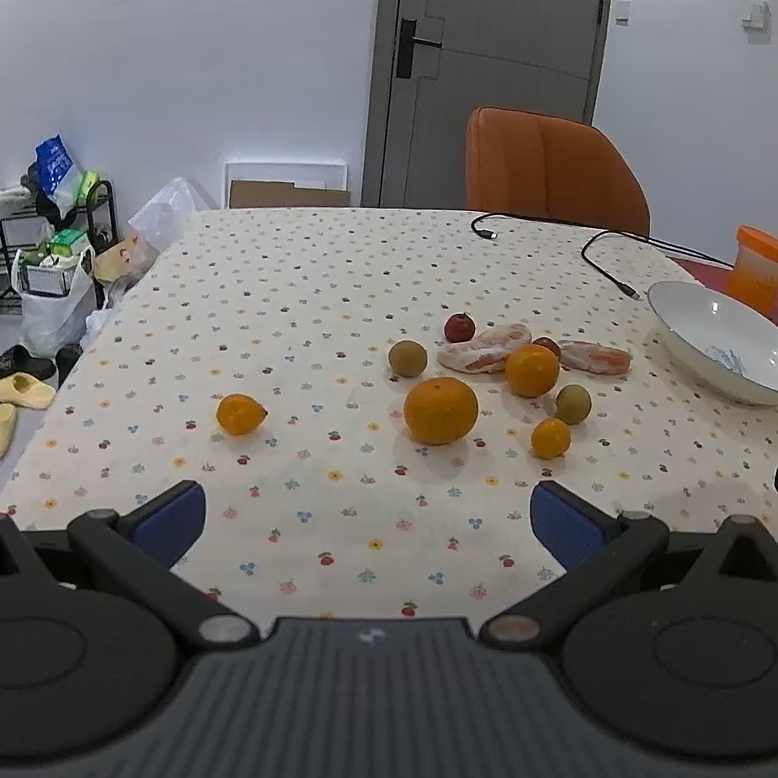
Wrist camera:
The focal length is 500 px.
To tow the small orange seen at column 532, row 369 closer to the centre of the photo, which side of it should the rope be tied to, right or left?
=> left
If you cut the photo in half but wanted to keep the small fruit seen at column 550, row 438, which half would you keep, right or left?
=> right
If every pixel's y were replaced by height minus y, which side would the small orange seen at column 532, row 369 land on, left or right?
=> right
